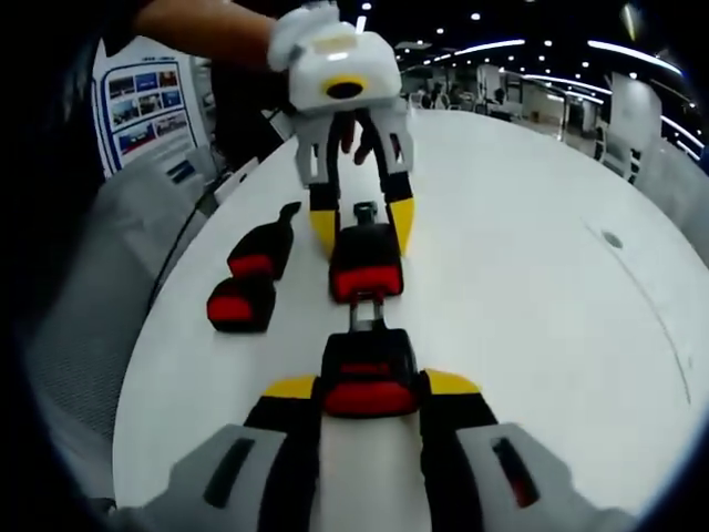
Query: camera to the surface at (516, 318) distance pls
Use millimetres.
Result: I'd estimate 137mm.
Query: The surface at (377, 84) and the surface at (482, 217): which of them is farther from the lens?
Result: the surface at (482, 217)
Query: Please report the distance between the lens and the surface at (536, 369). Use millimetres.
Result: The surface at (536, 369) sits about 107mm away.
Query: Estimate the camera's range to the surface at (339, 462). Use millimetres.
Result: 91mm or so.
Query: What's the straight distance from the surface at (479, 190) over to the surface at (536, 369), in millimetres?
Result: ~254mm
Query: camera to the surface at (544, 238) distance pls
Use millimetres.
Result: 193mm, roughly.
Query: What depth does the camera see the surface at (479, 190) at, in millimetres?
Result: Depth: 282mm.
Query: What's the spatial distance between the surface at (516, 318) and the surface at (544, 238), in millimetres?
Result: 123mm or so.
